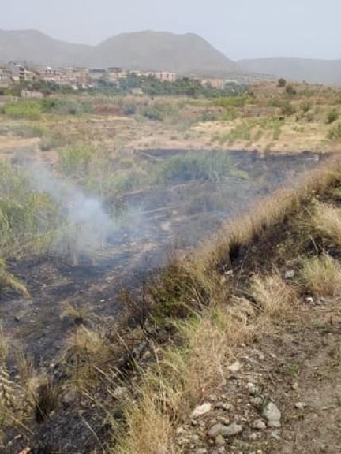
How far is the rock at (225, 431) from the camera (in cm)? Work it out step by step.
Edge pixels: (208, 430), (242, 429)
True size ≈ 21.4 cm
Apparent size = √((242 - 208)² + (430 - 429)²) = 34 px
Focal length ≈ 480 px
Depth = focal length · true size / apparent size = 480 · 21.4 / 34 = 302.1 cm
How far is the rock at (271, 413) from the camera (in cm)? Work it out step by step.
Edge pixels: (271, 401), (271, 427)
True size ≈ 16.6 cm
Apparent size = 427 - 401 = 26 px
Depth = focal length · true size / apparent size = 480 · 16.6 / 26 = 306.5 cm
